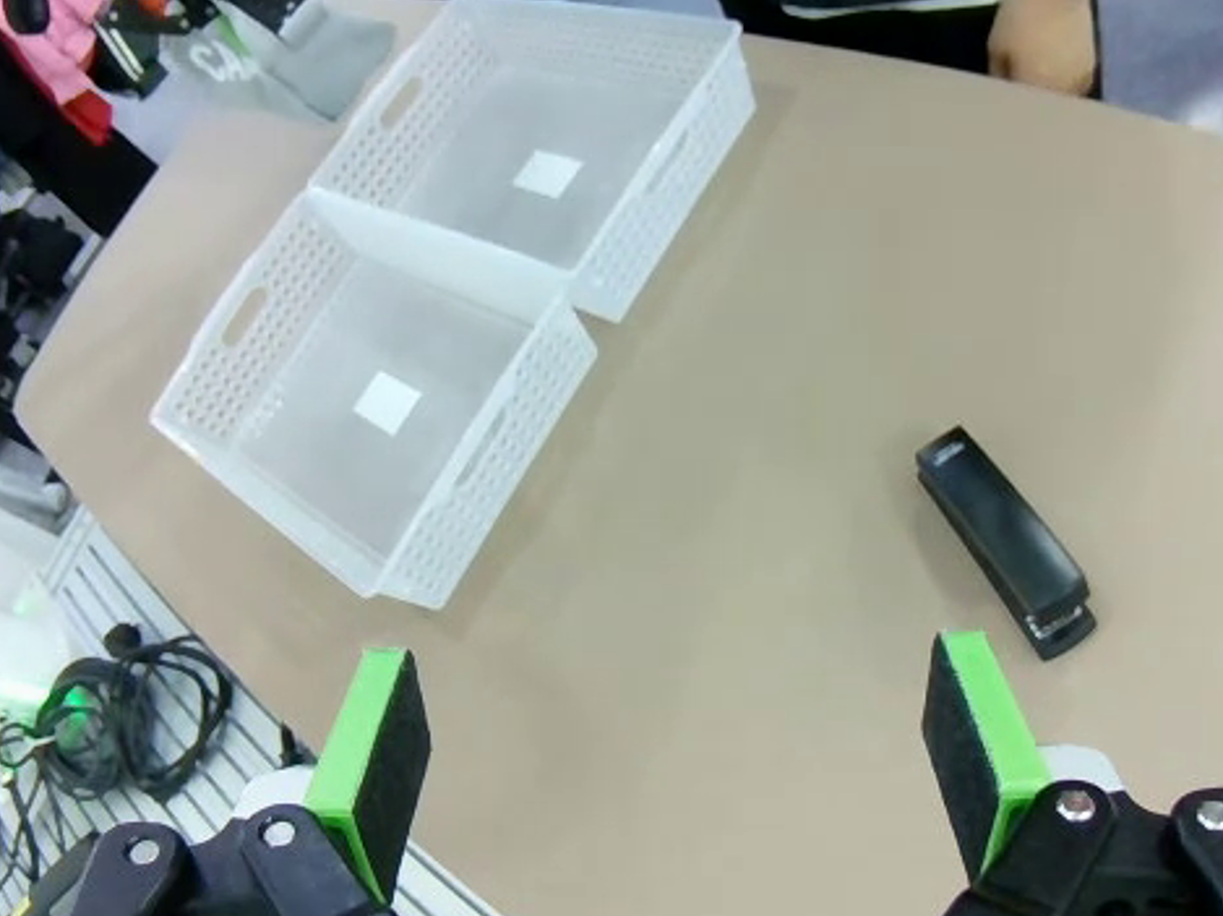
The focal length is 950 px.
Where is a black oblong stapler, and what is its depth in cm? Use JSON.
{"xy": [1039, 583], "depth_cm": 38.3}
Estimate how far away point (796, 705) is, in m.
0.458
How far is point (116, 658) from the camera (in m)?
0.808
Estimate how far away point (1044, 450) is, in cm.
46.7
